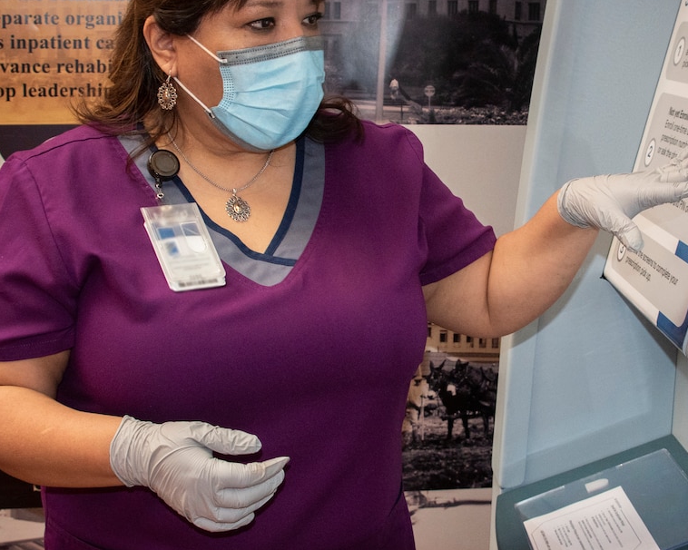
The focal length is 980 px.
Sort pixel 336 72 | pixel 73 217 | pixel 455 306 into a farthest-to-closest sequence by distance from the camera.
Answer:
pixel 336 72 → pixel 455 306 → pixel 73 217

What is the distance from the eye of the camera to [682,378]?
65.3 inches

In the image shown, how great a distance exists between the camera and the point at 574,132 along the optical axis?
161 cm

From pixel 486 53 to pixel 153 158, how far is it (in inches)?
37.3

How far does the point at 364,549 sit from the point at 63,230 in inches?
22.9

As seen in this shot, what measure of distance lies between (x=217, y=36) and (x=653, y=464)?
1000mm

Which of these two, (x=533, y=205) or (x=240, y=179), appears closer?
(x=240, y=179)

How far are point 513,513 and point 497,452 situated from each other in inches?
4.5

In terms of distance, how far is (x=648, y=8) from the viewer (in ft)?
5.05

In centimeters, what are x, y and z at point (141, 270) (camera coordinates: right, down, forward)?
(-25, -1, 123)

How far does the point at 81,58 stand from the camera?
1.94 m

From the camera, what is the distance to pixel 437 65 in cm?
201

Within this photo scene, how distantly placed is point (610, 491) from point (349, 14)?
1.06 metres

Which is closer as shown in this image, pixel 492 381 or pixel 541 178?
pixel 541 178

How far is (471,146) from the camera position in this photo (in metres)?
2.06

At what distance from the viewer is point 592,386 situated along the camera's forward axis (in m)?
1.69

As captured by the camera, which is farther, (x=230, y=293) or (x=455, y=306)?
(x=455, y=306)

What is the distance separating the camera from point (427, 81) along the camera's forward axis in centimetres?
202

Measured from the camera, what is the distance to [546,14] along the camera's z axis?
1597 mm

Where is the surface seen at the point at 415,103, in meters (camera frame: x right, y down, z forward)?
(0.15, -0.35, 2.03)

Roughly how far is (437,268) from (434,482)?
0.89m

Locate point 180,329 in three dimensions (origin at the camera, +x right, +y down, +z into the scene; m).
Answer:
(-0.20, 0.07, 1.21)

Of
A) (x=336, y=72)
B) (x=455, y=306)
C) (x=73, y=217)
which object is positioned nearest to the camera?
(x=73, y=217)
